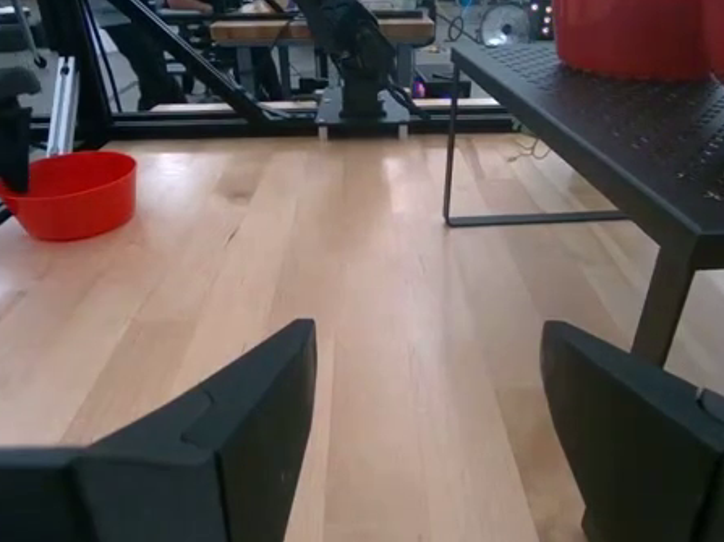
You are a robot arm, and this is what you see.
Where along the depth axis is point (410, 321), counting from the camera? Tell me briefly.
Depth: 376 mm.
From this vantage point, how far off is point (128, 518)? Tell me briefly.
41 mm.
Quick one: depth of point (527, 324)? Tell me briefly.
368 mm.
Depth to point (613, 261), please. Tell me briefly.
Roughly 439 mm from the viewpoint.
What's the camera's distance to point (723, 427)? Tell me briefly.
Estimated at 64 mm.
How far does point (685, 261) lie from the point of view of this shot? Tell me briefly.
144 mm from the camera.
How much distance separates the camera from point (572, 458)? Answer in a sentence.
I'd say 92 mm.
